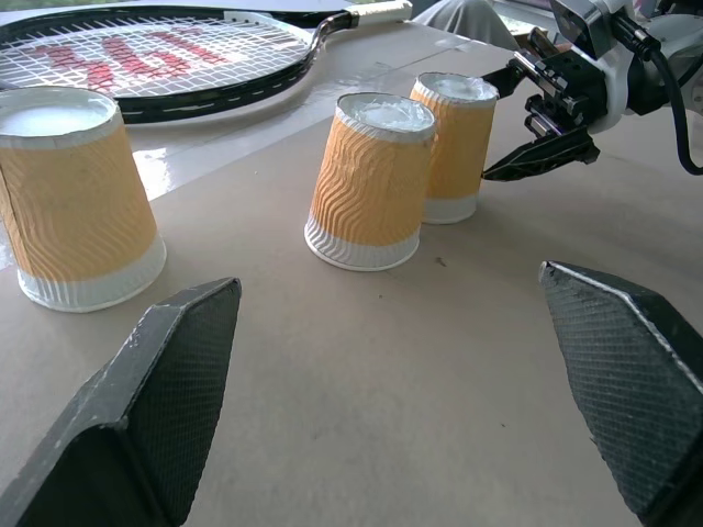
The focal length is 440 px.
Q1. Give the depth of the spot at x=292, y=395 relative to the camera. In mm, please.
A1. 187

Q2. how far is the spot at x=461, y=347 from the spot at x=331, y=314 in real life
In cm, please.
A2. 6.9

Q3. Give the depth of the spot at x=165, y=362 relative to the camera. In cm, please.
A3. 6.6

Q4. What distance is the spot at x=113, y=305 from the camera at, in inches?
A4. 8.2

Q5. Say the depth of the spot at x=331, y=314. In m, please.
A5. 0.226

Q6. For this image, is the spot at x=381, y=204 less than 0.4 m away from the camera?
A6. Yes

